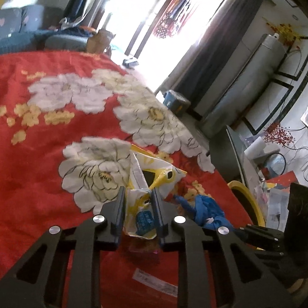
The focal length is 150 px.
### Which is the more distant of point column 171, row 59 and the white-and-yellow wrapper near column 140, row 213?
point column 171, row 59

### For point column 136, row 233 and point column 182, row 71, which is farther from the camera?
point column 182, row 71

### Does point column 48, row 220 lie beyond 20 centimeters of the camera? Yes or no?
no

